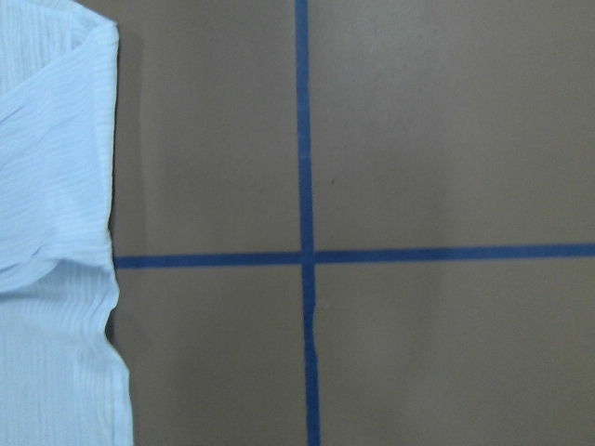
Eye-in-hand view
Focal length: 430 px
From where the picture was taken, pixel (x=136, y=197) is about 13.3 inches away.
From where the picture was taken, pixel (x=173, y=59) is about 13.4 inches away.
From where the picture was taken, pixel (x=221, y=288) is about 12.9 inches away.
